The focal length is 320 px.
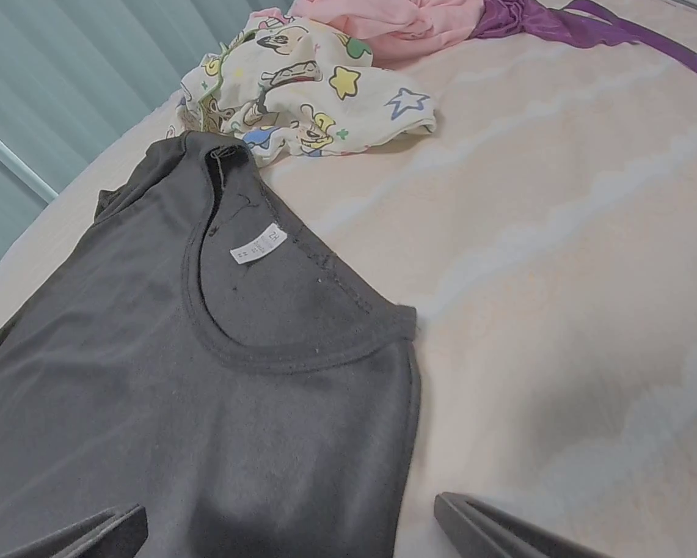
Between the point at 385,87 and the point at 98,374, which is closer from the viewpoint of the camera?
the point at 98,374

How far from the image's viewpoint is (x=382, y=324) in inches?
4.61

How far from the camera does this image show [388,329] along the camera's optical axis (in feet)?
0.377

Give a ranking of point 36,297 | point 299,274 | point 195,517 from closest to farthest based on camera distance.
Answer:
1. point 195,517
2. point 299,274
3. point 36,297

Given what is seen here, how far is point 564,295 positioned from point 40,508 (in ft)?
0.917

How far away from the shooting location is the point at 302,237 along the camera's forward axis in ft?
0.542

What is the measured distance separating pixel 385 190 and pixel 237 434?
13.8cm

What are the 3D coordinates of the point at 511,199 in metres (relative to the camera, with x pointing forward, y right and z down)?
(0.141, 0.073, -0.037)

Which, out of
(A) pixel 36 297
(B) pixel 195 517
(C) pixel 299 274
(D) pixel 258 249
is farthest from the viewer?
(A) pixel 36 297

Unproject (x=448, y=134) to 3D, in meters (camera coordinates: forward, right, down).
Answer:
(0.189, 0.061, -0.087)

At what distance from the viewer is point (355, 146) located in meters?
0.198

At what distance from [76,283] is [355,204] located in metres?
0.281

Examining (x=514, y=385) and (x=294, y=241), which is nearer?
(x=514, y=385)

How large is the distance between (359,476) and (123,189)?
433mm

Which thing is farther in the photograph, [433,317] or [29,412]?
[29,412]

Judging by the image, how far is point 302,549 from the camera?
0.071 metres

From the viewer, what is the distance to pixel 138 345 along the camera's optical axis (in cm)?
15.3

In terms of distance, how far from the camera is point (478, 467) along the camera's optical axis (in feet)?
0.255

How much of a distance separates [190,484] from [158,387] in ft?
0.181

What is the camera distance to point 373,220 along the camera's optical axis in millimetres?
159

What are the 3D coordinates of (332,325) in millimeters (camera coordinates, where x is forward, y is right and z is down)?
(124, -6, 18)

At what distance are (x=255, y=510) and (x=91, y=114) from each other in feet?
5.675

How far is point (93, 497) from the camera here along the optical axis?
9.5cm
